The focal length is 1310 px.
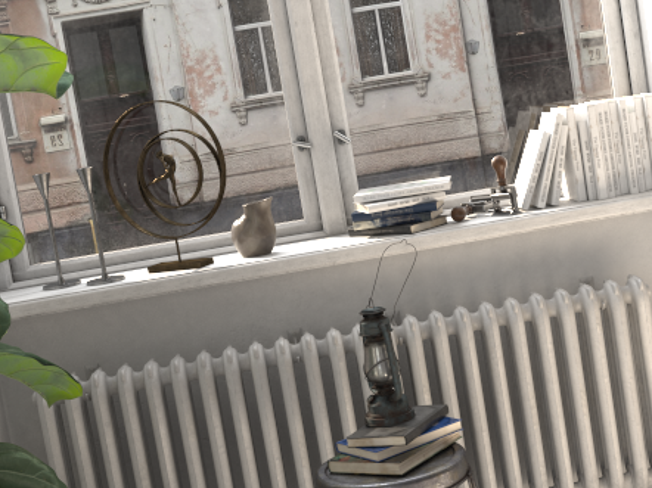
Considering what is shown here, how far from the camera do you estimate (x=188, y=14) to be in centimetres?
344

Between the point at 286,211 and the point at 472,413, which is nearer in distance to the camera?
the point at 472,413

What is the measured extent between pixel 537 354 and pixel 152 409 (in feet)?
3.13

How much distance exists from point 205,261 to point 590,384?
3.33 feet

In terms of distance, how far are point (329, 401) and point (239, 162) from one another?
2.23 feet

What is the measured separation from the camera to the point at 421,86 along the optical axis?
3490 mm

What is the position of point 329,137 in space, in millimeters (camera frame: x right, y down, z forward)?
(11, -280, 3450)

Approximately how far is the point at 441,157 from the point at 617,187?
0.49m

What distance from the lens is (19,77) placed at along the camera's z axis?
2.50m

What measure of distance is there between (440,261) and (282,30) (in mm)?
739

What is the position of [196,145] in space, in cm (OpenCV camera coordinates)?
(-34, -26, 348)

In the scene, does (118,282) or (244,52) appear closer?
(118,282)

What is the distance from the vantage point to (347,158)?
3484 mm

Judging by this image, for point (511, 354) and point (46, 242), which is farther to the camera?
point (46, 242)

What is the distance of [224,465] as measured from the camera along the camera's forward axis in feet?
10.3

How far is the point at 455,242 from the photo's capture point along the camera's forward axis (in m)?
3.24

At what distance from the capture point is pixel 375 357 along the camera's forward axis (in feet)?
9.28

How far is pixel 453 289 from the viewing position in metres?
3.32

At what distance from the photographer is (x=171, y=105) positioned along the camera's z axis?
3.47 meters

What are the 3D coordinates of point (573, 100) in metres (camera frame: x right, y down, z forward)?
(0.67, -0.39, 3.52)

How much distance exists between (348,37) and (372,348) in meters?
1.01
